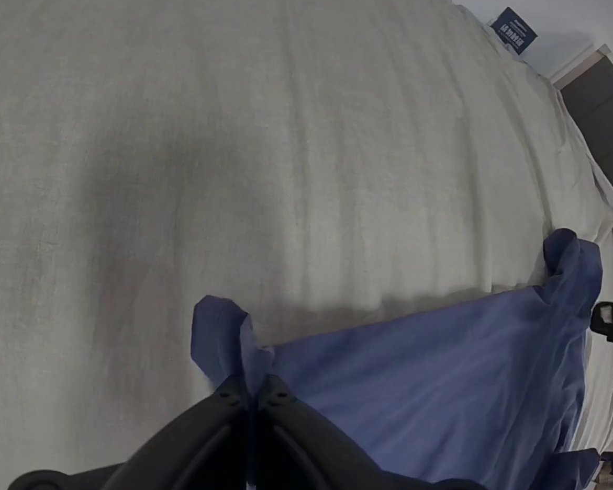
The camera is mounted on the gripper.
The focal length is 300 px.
> Find which of pixel [295, 456] and pixel [160, 333] lies farther from the camera. Reply in plain English.
Of pixel [295, 456] and pixel [160, 333], the one with the larger depth is pixel [160, 333].
> Who's closer to the camera, pixel [320, 183] or pixel [377, 120]? Reply in plain English.
Weighing pixel [320, 183] against pixel [377, 120] for camera distance, the nearer is pixel [320, 183].
> So is pixel [129, 138] further from the camera than 21 cm, would you say? Write 1 for yes and 0 for no.
0
> i need the depth for pixel [434, 359]
(Unit: cm) Reply in plain English.
Relative to the camera, pixel [434, 359] sits at a depth of 19.5 cm.
> How much distance separates the camera from pixel [173, 106] (cm)? Reply in plain English.
Seen from the camera, pixel [173, 106] lies at a depth of 17.0 cm.
